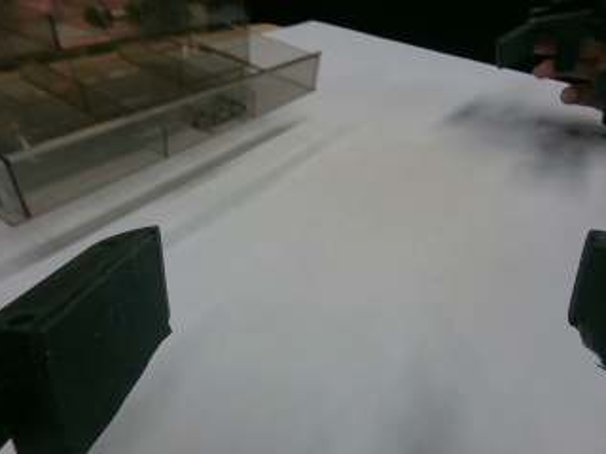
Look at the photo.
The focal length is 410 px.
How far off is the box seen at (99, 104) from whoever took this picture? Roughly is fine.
roughly 10 in
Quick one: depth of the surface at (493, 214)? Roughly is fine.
roughly 10 in
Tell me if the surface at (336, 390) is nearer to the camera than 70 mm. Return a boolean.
false
